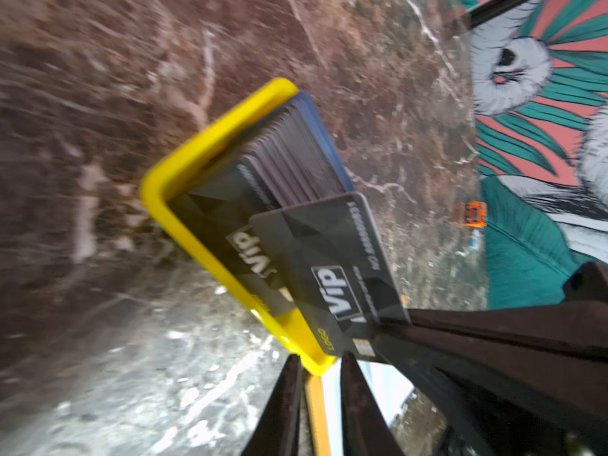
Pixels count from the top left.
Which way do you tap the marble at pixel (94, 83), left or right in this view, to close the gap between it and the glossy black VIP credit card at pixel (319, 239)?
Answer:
right
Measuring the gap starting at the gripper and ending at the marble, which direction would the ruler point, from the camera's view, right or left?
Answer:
left
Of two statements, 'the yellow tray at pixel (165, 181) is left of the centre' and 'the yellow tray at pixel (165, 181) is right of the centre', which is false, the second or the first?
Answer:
the second
